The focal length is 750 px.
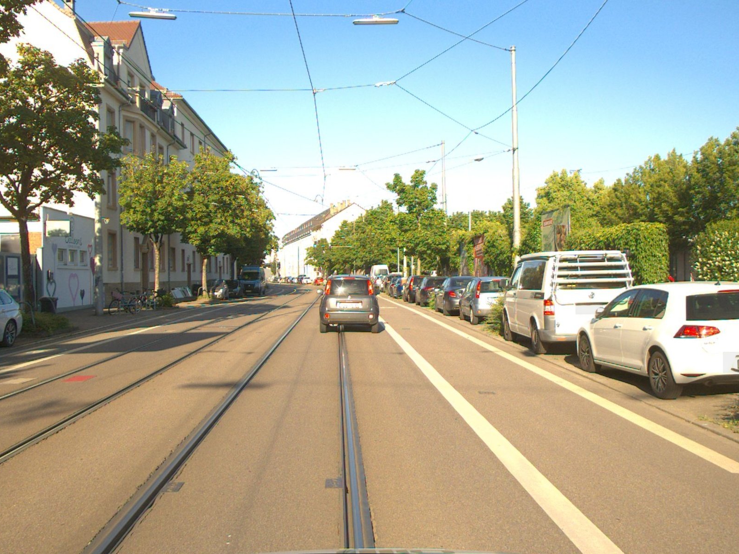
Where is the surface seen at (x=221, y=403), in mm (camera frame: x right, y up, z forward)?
(-1822, -1480, 9148)

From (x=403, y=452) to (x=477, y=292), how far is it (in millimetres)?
17378

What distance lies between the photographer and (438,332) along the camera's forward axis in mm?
20732

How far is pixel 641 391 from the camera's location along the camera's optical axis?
10421 millimetres

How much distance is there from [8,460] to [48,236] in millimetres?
25861

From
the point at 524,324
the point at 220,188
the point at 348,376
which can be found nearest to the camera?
the point at 348,376

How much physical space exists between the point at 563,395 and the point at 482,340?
8379 mm

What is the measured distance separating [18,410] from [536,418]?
6025 millimetres

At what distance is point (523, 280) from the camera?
55.7 feet

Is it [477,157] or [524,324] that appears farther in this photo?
[477,157]

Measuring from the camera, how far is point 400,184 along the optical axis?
159 feet

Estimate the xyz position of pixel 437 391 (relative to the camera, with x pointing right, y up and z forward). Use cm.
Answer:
(93, -149, 1020)

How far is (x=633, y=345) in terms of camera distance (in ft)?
35.6

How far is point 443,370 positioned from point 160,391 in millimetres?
4674

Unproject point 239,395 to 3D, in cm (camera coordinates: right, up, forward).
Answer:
(-172, -150, 986)

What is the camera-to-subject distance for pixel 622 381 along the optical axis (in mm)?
11396

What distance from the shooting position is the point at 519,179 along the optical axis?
103 feet

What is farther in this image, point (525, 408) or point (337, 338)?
point (337, 338)

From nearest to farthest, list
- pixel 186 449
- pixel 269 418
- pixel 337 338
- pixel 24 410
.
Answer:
pixel 186 449 < pixel 269 418 < pixel 24 410 < pixel 337 338

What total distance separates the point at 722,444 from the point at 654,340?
3.00 metres

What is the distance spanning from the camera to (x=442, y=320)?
25966 mm

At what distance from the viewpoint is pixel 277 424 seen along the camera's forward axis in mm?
7692
